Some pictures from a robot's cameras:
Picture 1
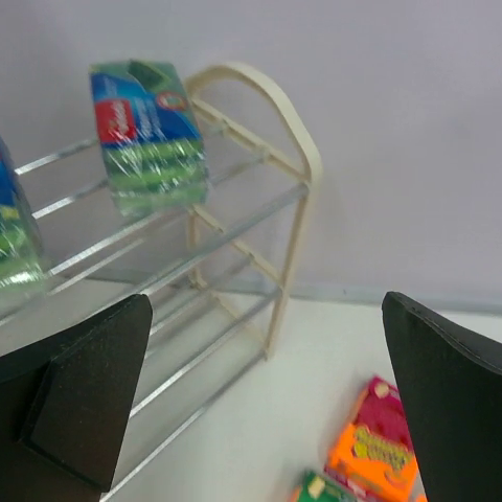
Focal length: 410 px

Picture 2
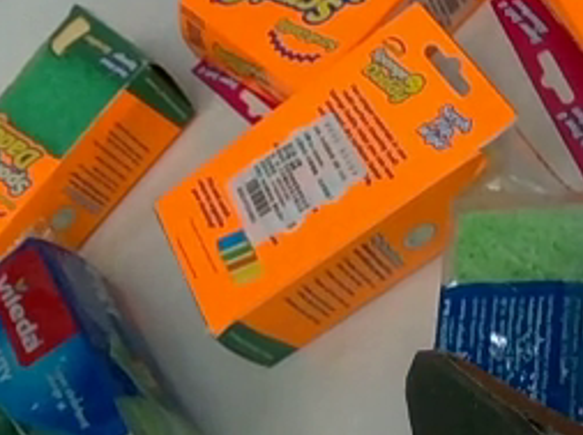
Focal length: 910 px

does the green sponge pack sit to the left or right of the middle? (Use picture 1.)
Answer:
left
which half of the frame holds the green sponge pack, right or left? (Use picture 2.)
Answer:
right
